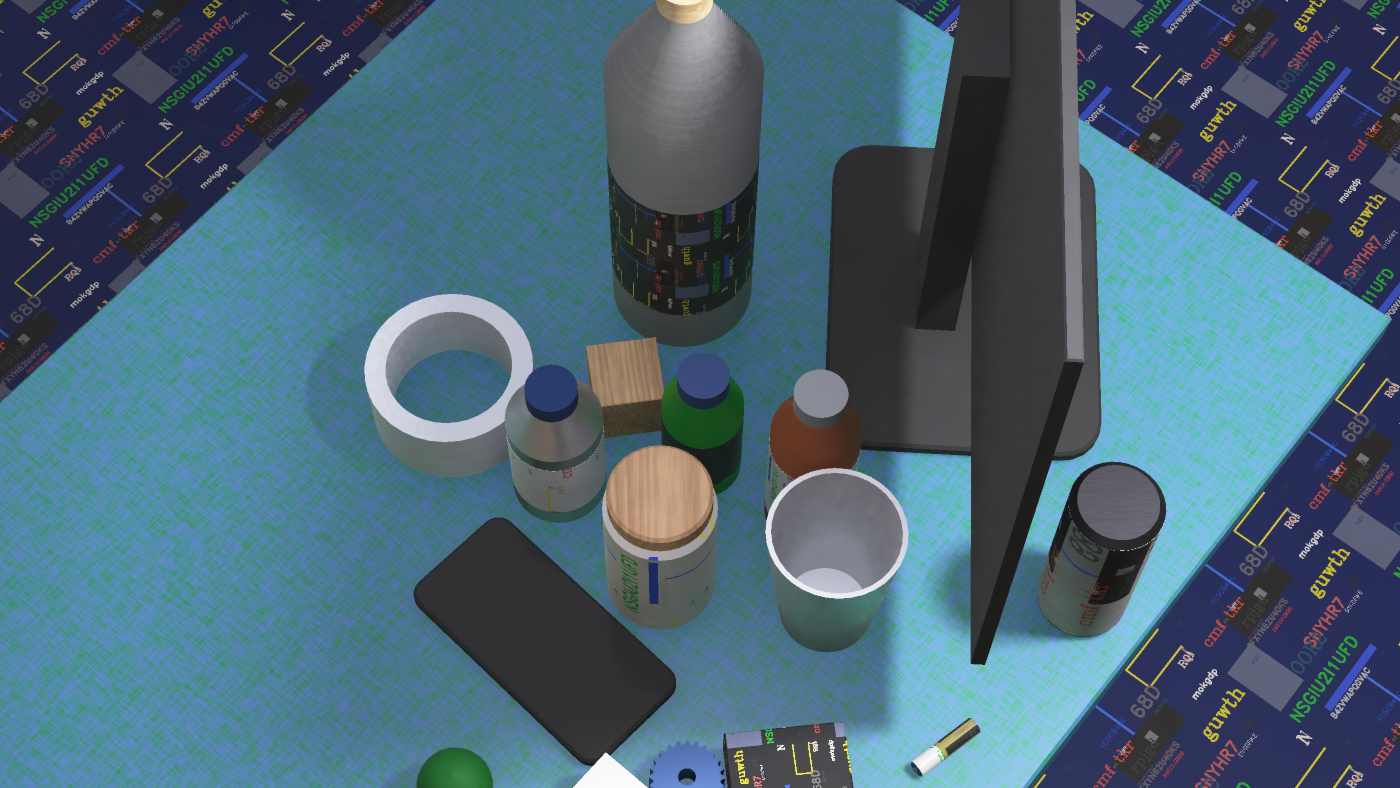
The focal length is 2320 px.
What's the z-distance of the bottle @ (556, 445) from the camera, in m? Leave out the unit. 1.32
How far from the camera would you say the cup @ (833, 554) is, in m? Leave out the unit. 1.37
Need depth of the monitor @ (1017, 282) from the camera. Use m. Leave out the unit. 1.14
Is the surface at (737, 182) in front of the surface at (503, 96), as seen from the camera? yes
How far into the scene is the surface at (410, 348), counting from the camera, in m? Leave out the unit. 1.43
